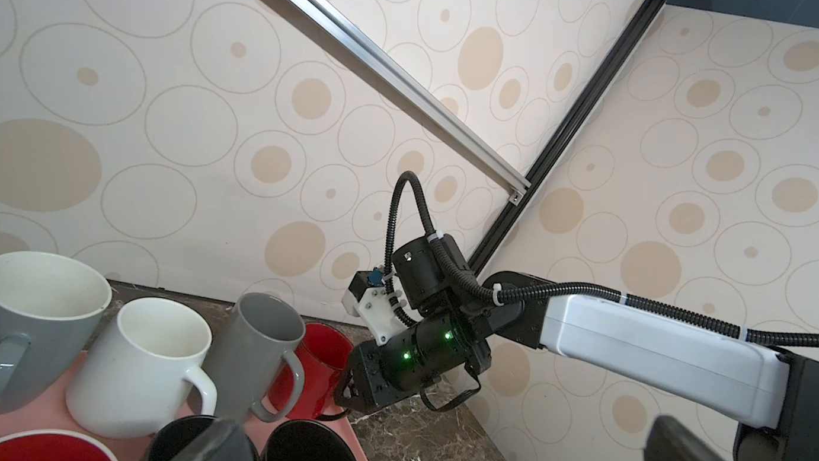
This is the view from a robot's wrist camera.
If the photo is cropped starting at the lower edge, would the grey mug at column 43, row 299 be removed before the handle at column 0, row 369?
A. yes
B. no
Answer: B.
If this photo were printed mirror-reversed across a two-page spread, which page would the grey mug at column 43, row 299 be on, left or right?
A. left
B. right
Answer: B.
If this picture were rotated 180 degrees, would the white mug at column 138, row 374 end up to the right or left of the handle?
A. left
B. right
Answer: A.
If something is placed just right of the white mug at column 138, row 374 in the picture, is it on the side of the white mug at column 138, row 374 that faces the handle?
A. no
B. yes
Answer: A.
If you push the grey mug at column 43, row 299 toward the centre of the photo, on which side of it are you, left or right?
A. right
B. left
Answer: B.
